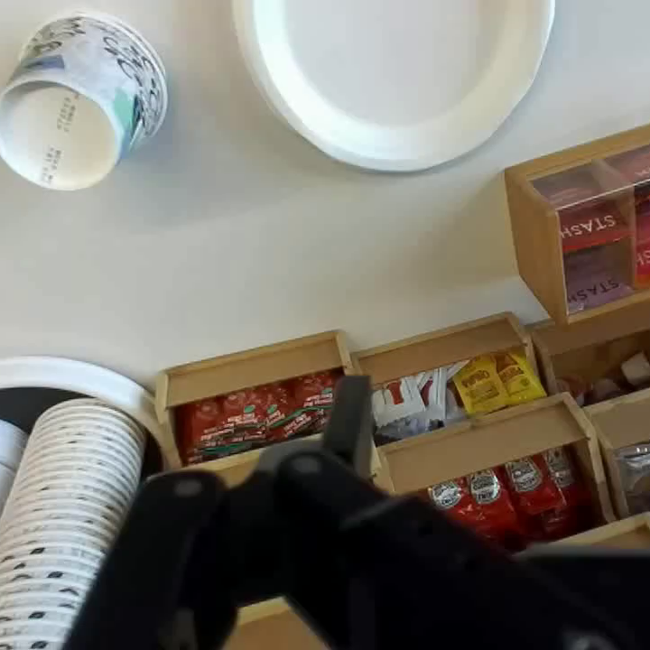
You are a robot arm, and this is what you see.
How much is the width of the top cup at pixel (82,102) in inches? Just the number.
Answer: 3.2
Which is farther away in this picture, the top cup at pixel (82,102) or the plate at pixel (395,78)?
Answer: plate
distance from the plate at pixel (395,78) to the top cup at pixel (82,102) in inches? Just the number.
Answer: 9.0
